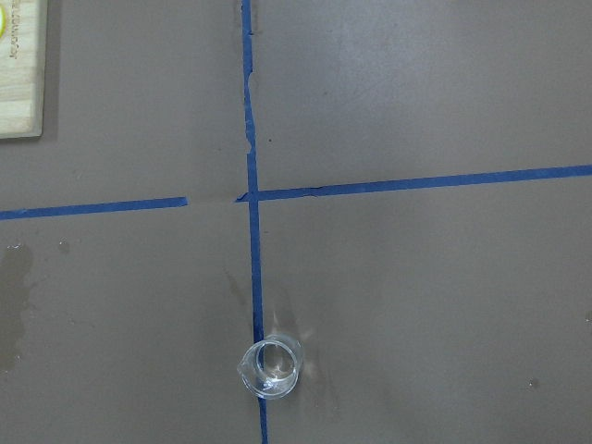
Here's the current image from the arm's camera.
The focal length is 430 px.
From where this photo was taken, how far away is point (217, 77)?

18.0 inches.

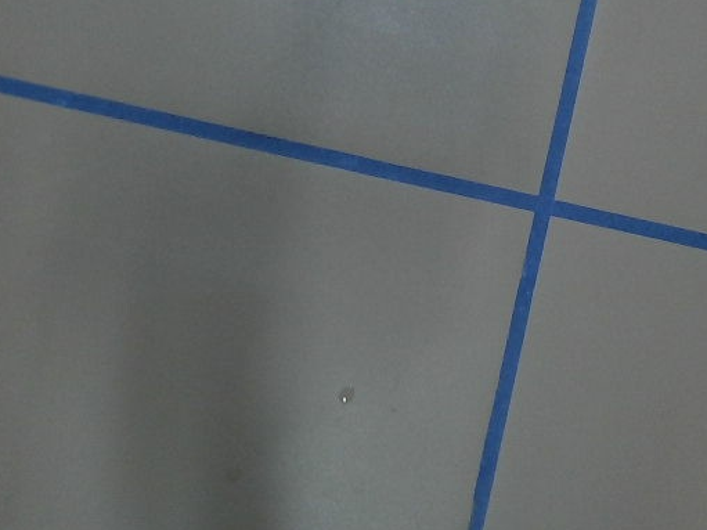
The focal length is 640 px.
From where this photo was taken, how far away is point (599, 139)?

15.1 inches.

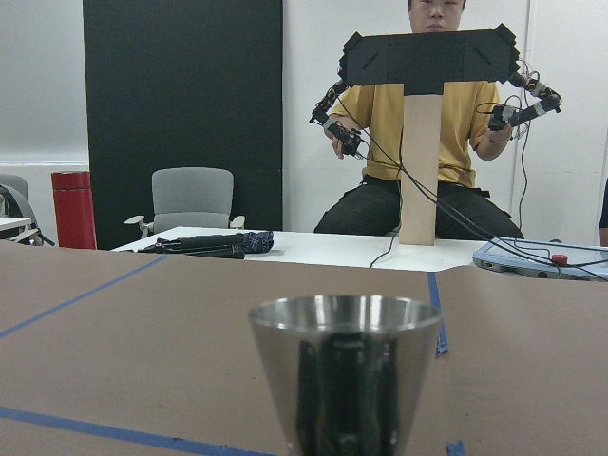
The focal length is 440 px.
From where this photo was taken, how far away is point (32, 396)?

12.5 inches.

